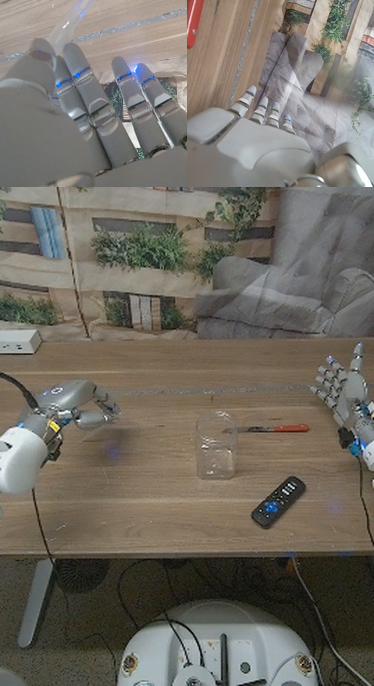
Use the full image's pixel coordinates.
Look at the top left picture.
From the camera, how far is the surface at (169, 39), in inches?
15.1
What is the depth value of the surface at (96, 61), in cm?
49.2
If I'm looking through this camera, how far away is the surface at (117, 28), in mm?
322
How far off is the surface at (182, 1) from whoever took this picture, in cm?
25.3
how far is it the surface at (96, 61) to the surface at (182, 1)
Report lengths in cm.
26.8
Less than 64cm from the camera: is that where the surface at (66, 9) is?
Yep
